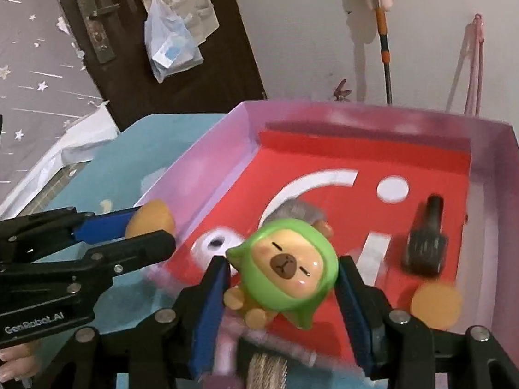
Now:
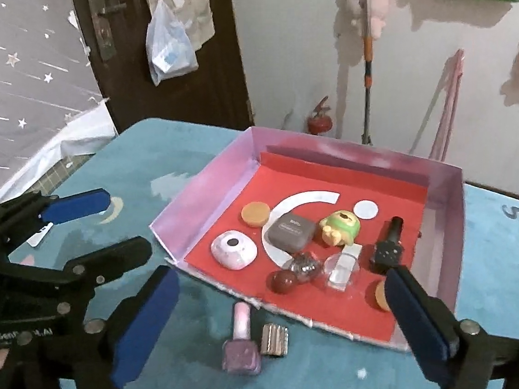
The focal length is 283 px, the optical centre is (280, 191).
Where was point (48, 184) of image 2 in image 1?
[51, 194]
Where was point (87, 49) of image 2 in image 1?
[81, 53]
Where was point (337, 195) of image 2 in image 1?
[354, 174]
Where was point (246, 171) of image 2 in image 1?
[242, 156]
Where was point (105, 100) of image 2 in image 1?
[105, 103]
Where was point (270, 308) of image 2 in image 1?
[257, 335]
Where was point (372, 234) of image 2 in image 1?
[403, 221]
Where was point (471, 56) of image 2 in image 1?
[491, 20]
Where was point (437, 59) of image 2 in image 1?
[455, 26]
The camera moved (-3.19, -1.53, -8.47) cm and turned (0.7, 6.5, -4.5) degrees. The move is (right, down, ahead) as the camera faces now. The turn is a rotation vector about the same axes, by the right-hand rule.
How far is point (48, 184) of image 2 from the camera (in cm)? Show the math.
Same point in image 1: (51, 194)
Lens distortion: too large to triangulate
Estimated depth ≈ 60.3 cm
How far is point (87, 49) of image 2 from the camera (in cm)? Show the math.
Same point in image 1: (81, 53)
Lens distortion: too large to triangulate
Estimated depth ≈ 60.8 cm
